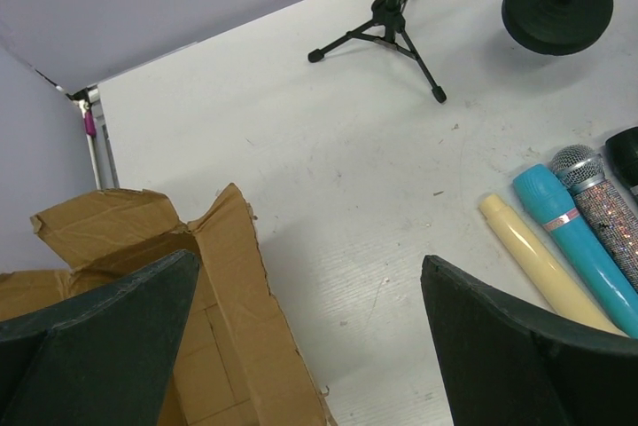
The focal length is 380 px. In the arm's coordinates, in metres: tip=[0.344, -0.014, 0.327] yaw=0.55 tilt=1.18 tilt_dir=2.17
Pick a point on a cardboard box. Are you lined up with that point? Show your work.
Cardboard box: at (274, 395)
Going straight down, the gripper lands at: (351, 308)
Offset right in the picture ≈ -0.051 m
Offset up in the picture ≈ -0.074 m
Picture right, in the arm's axes = (cos(yaw), sin(yaw)) = (cos(0.55), sin(0.55)) = (0.853, 0.523)
Picture up, in the arm's axes = (-sin(yaw), cos(yaw)) = (-0.523, 0.853)
Move = offset right * picture right + offset up * picture up = -0.051 * (0.853, 0.523) + (-0.074) * (-0.523, 0.853) = (-0.005, -0.090) m
Target = tip + move = (0.344, -0.014) + (-0.005, -0.090) = (0.339, -0.104) m
Length of the move = sqrt((-0.005)^2 + (-0.090)^2) = 0.090 m
Lined up (within 0.02 m)? 0.090 >= 0.02, so no
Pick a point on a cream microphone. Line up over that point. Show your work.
Cream microphone: at (569, 301)
Going straight down, the gripper lands at: (351, 308)
Offset right in the picture ≈ 0.226 m
Offset up in the picture ≈ 0.006 m
Picture right, in the arm's axes = (cos(yaw), sin(yaw)) = (cos(0.55), sin(0.55)) = (0.853, 0.523)
Picture up, in the arm's axes = (-sin(yaw), cos(yaw)) = (-0.523, 0.853)
Move = offset right * picture right + offset up * picture up = 0.226 * (0.853, 0.523) + 0.006 * (-0.523, 0.853) = (0.190, 0.123) m
Target = tip + move = (0.344, -0.014) + (0.190, 0.123) = (0.534, 0.109) m
Length of the move = sqrt(0.190^2 + 0.123^2) = 0.226 m
Lined up before the move (within 0.02 m)? 0.226 >= 0.02, so no
